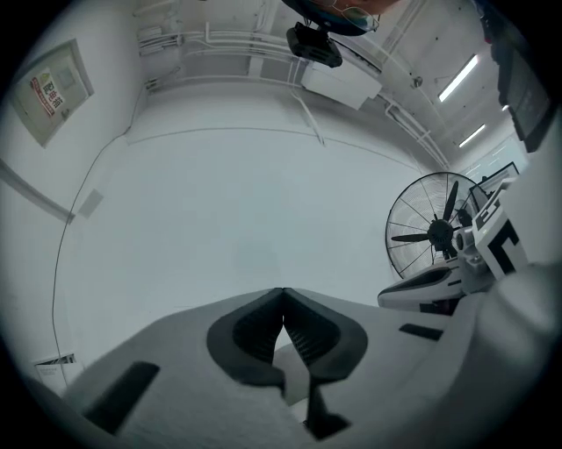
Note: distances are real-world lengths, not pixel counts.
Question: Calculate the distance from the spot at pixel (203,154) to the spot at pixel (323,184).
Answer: 32.7 inches

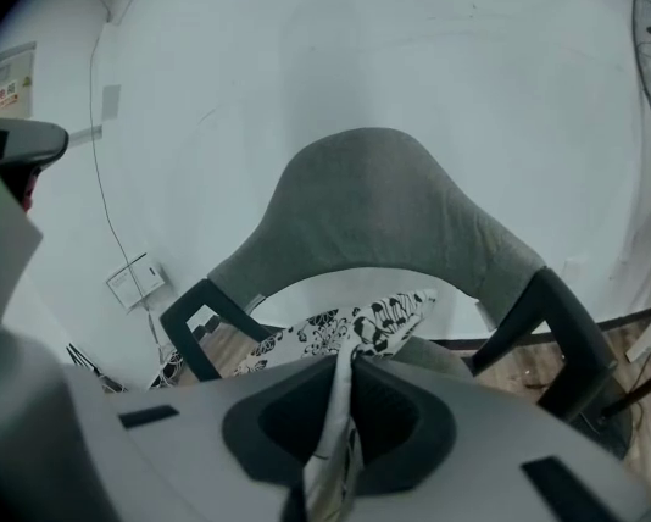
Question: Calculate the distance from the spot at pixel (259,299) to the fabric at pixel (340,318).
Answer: 7.0 inches

